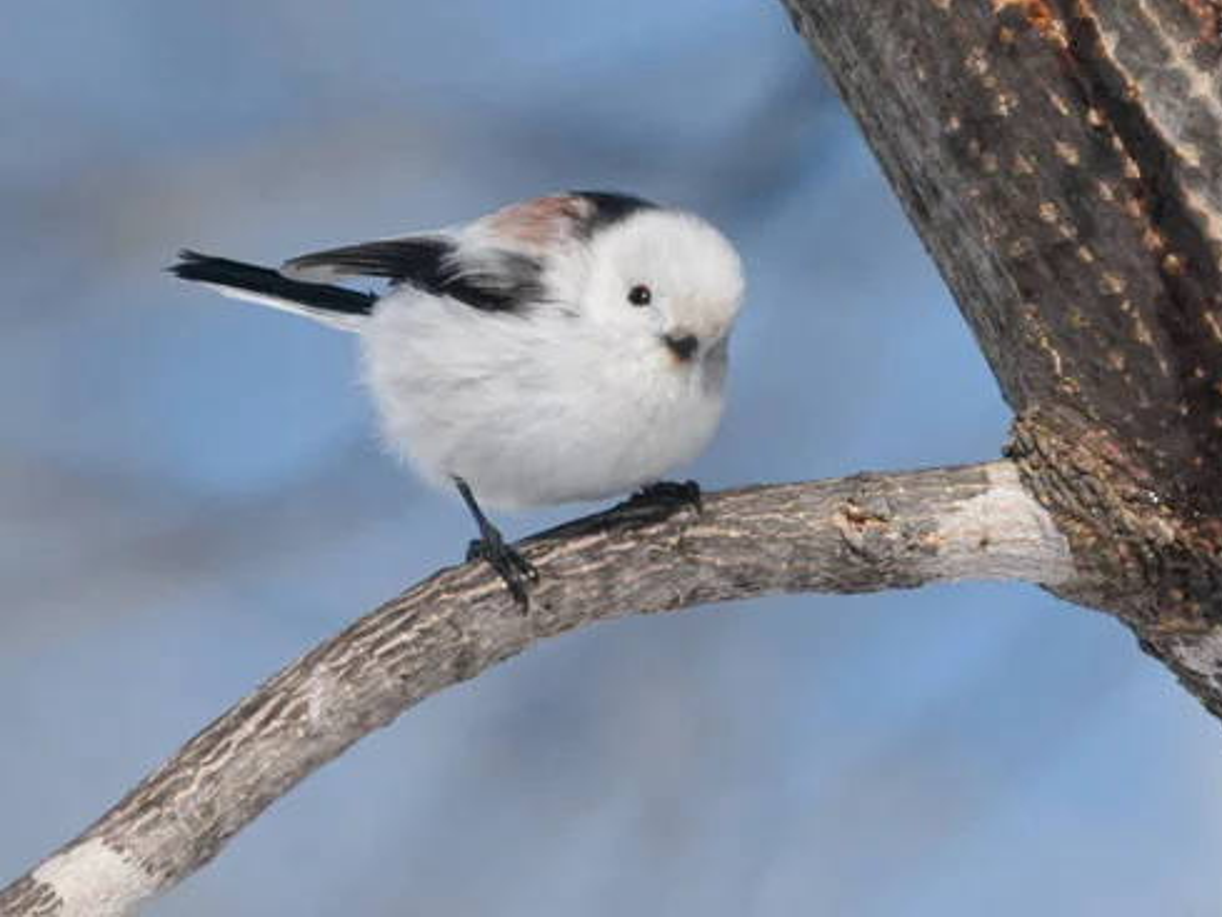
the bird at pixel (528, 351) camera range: 36 cm
